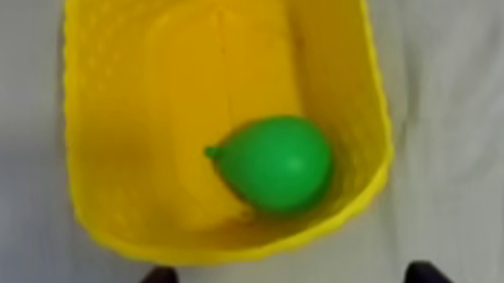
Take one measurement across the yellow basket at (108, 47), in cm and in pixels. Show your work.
Actual size ≈ 19.1 cm
Opposite edges: (65, 95), (378, 69)
Size in the image = sqrt((378 - 65)^2 + (95 - 69)^2) = 314 px
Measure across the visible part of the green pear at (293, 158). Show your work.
Actual size ≈ 7.3 cm
Opposite edges: (235, 192), (326, 140)
Size in the image = sqrt((326 - 235)^2 + (192 - 140)^2) = 105 px
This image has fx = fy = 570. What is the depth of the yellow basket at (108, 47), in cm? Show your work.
Distance from the camera = focal length * actual size / size in the image = 570 * 19.1 / 314 = 34.7 cm
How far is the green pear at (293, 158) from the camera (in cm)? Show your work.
Distance from the camera = focal length * actual size / size in the image = 570 * 7.3 / 105 = 39.6 cm
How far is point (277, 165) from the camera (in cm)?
37.7
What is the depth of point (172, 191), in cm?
42.5
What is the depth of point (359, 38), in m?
0.347
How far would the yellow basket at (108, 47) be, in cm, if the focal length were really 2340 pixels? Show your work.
Distance from the camera = focal length * actual size / size in the image = 2340 * 19.1 / 314 = 142.3 cm
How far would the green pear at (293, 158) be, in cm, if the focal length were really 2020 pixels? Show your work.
Distance from the camera = focal length * actual size / size in the image = 2020 * 7.3 / 105 = 140.4 cm
